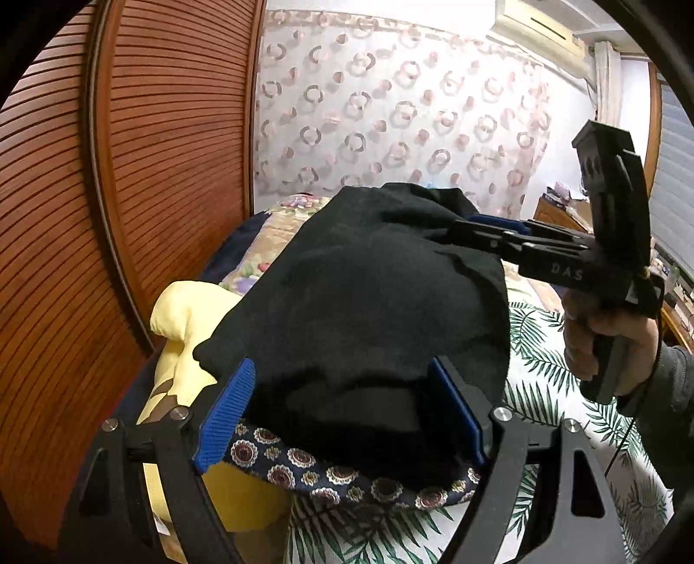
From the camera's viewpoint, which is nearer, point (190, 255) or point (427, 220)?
point (427, 220)

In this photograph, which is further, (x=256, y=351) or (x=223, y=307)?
(x=223, y=307)

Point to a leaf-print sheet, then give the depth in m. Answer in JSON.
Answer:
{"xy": [555, 382], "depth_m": 0.225}

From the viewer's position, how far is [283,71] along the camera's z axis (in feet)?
4.612

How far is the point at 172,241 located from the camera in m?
0.611

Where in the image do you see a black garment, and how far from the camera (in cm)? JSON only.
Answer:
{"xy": [360, 286], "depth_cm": 15.5}

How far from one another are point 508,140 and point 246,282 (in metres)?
2.024

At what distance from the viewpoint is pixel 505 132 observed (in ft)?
4.679

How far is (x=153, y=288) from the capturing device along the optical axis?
0.552 metres

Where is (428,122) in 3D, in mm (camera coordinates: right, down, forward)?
(628, -1193, 1537)

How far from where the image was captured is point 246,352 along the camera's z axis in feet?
0.425

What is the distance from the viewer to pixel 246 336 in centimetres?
13.8

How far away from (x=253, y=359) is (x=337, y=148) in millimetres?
1942

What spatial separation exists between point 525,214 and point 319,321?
7.678 ft

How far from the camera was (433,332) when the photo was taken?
133mm

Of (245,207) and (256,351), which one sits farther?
(245,207)

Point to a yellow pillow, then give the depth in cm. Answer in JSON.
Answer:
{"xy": [182, 321], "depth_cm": 30.8}

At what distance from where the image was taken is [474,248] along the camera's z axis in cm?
20.3

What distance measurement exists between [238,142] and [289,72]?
3.740 ft

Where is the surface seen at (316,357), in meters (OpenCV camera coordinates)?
(-0.010, 0.030, 0.121)
